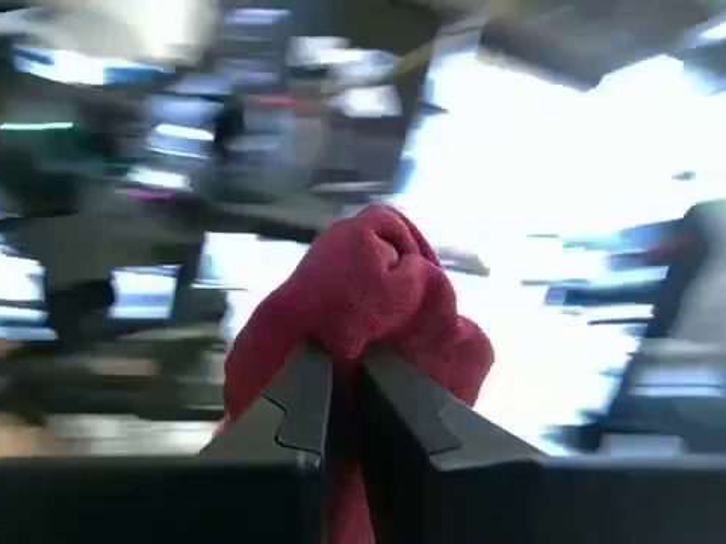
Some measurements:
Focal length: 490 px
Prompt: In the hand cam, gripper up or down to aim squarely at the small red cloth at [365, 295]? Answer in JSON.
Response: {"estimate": "up"}

